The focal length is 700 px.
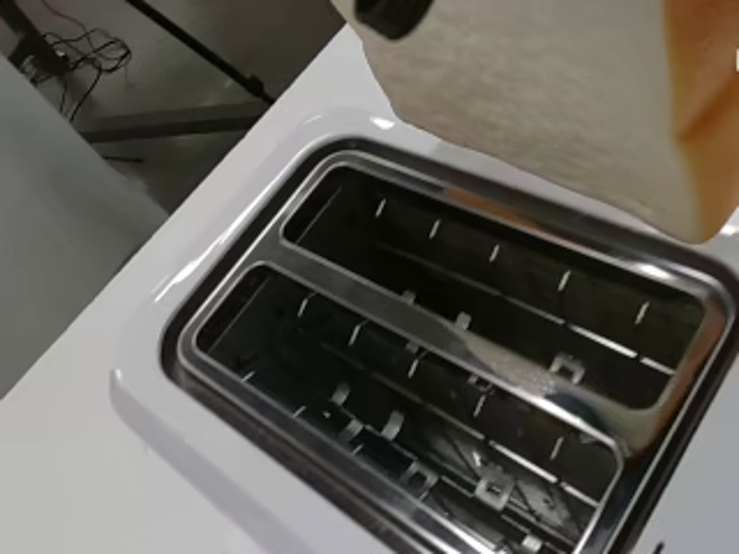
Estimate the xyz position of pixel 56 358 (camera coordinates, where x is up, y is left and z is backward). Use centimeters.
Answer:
(-6.8, 26.3, -58.8)

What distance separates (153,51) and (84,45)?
340 mm

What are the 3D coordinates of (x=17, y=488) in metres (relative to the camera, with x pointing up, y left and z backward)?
(-0.158, 0.265, -0.527)

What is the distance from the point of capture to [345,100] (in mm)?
652

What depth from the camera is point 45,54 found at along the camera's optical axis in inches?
88.90

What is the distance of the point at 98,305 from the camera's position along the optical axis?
23.88 inches

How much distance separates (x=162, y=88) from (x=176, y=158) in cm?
26.7

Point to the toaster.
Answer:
[148,382]

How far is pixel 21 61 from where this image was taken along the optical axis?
7.418ft

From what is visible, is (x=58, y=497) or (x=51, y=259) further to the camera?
(x=51, y=259)

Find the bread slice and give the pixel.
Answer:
(555, 93)

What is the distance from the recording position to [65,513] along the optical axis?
0.500m

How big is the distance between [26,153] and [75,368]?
1165 mm

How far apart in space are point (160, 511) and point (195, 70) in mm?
1754

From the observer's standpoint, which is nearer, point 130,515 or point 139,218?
point 130,515

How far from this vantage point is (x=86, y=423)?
53.8 centimetres

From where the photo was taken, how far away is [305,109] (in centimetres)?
66.4

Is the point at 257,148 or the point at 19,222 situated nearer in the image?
the point at 257,148

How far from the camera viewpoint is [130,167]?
1.939 meters
